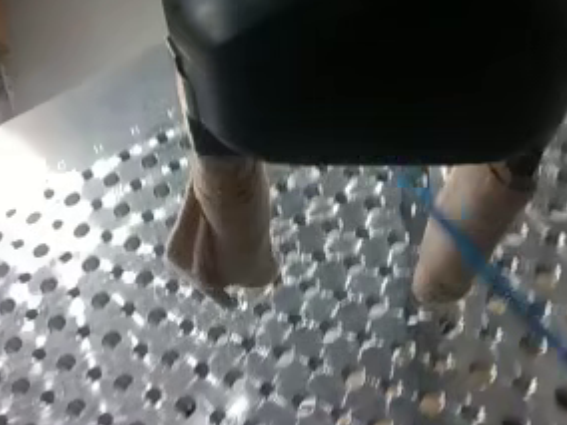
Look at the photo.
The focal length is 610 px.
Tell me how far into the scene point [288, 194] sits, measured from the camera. 26.6 cm from the camera.
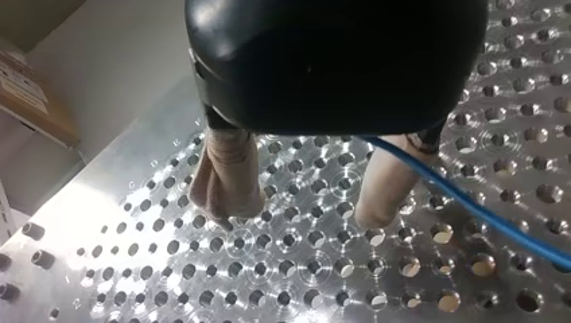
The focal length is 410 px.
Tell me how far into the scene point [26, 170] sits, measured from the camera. 132.2 cm from the camera.
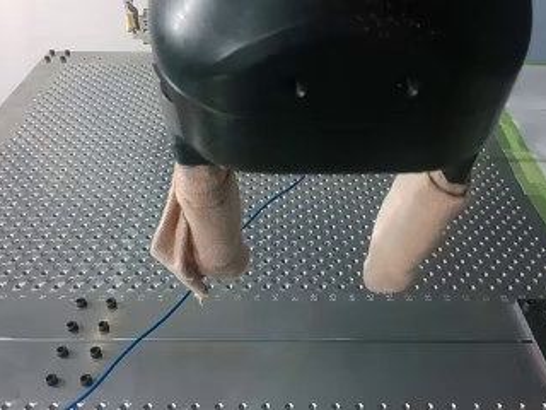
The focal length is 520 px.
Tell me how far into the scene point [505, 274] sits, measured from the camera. 54.3 cm from the camera.
